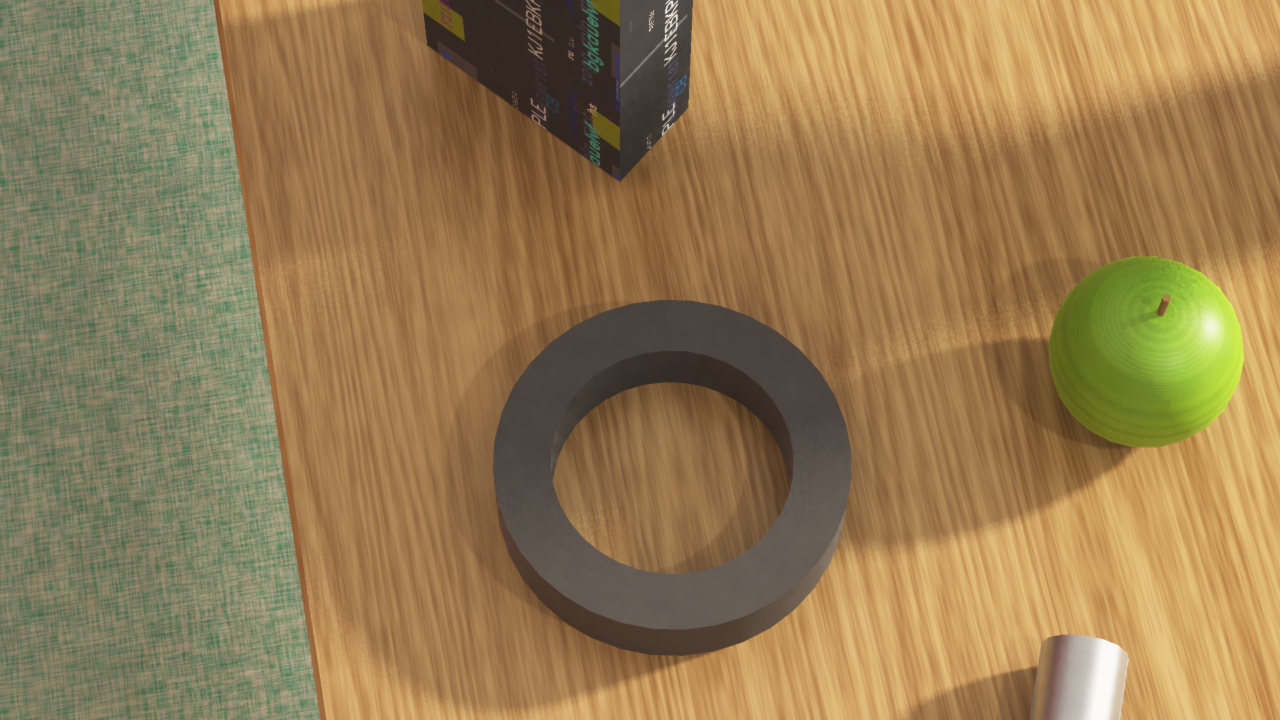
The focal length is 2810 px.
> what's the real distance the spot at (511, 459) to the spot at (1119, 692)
Approximately 20.0 centimeters
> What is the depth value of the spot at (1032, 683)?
Approximately 87.2 centimeters
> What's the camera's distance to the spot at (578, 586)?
Approximately 85.9 centimeters
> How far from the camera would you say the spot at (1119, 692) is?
Approximately 85.0 centimeters
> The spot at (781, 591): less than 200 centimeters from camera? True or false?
True
